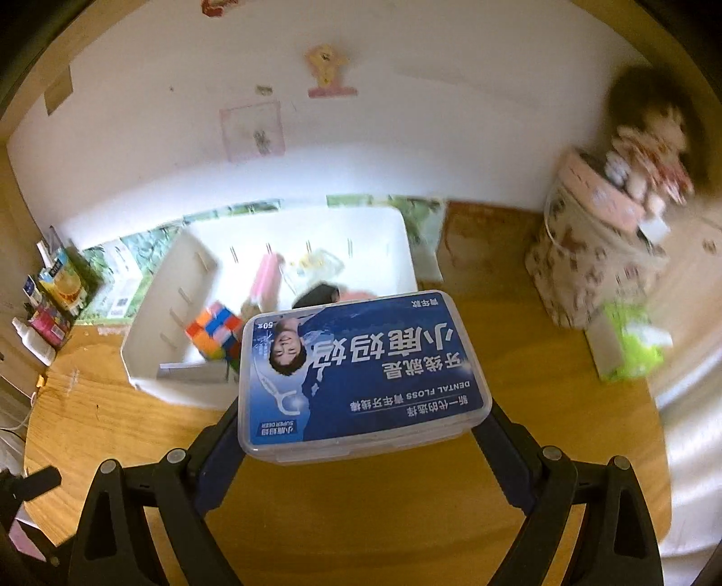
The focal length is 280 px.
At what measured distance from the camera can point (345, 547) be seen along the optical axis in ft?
0.631

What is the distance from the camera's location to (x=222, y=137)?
24.2 centimetres

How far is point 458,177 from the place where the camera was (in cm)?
30.4

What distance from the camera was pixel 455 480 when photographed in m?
0.231

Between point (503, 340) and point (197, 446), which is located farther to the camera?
point (503, 340)

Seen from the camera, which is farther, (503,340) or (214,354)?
(503,340)

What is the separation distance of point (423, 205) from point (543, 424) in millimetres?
311

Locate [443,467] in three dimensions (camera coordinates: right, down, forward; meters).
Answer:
(0.077, 0.148, 0.240)

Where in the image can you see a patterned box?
[605, 253]

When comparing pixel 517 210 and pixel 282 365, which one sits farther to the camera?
pixel 517 210

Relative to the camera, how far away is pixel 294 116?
237mm

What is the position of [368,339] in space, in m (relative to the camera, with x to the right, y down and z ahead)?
(0.001, 0.008, 0.099)

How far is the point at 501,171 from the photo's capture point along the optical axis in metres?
0.292

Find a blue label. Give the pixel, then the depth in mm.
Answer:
(361, 374), 91 mm

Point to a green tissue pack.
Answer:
[632, 352]

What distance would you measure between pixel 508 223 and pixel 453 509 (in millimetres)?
379

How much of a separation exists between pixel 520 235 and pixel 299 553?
0.505 metres

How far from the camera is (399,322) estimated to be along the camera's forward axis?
4.03 inches

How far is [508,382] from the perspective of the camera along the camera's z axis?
29.2 centimetres

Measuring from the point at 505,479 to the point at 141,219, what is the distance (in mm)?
501
